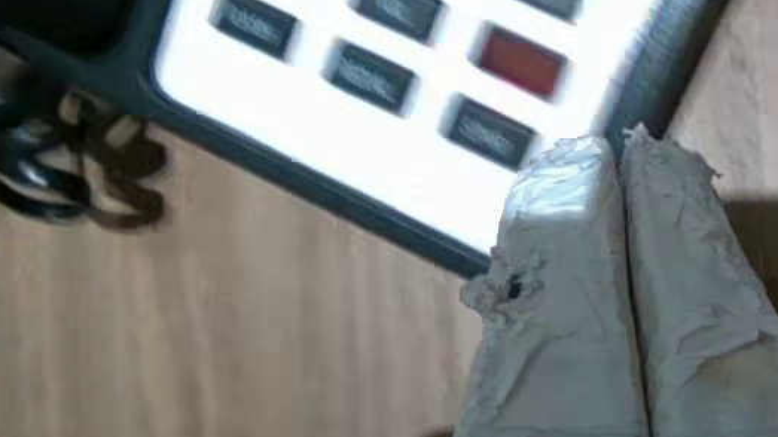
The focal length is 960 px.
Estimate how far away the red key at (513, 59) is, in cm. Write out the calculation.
True size ~ 1.3 cm
Edges: (482, 46), (556, 79)
Apparent size = sqrt((556 - 482)**2 + (79 - 46)**2) = 81 px
Depth = focal length * true size / apparent size = 960 * 1.3 / 81 = 15.4 cm
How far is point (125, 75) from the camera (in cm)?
17.1
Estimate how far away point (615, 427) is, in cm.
8.0
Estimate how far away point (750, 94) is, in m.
0.182
